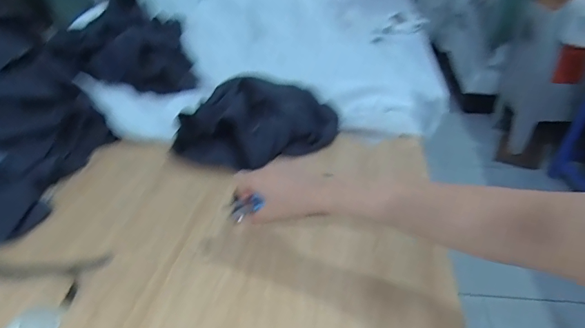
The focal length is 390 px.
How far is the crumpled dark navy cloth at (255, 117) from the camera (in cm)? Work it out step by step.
Opposite edges: (179, 114), (333, 140)
True size ≈ 30.3 cm
Size in pixels = √((333 - 179)² + (140 - 114)²) = 156 px
Distance from the camera = focal length · true size / size in pixels = 390 · 30.3 / 156 = 75.8 cm
